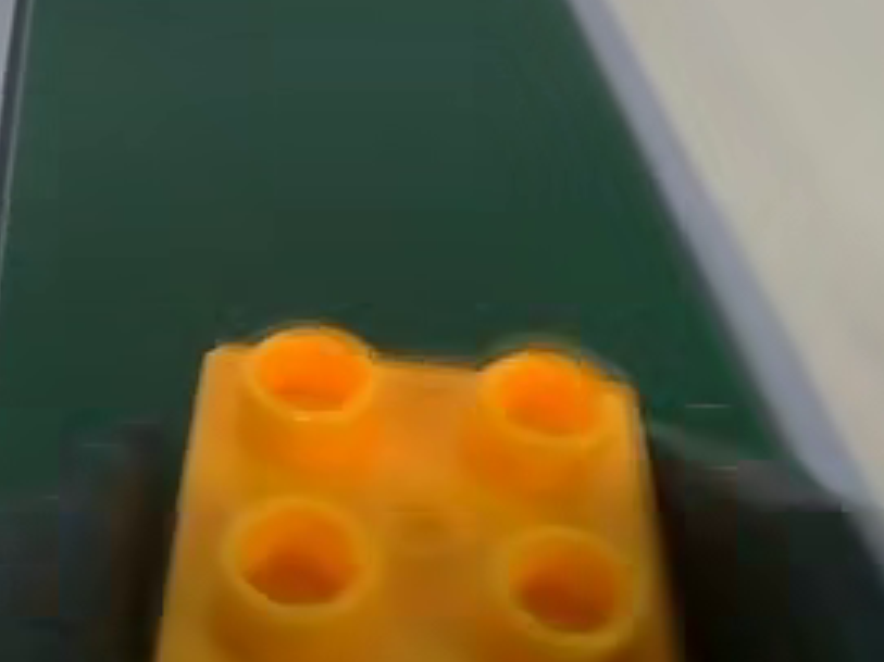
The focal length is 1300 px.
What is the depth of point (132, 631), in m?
0.08
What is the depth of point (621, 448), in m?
0.09
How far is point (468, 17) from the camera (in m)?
0.18
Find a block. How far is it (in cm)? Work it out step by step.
Position in the image: (419, 588)
Endpoints: (175, 567), (672, 638)
Apparent span = sqrt((672 - 175)^2 + (638 - 567)^2) = 502 px
True span: about 3.2 cm
Depth = focal length * true span / apparent span = 1300 * 3.2 / 502 = 8.3 cm
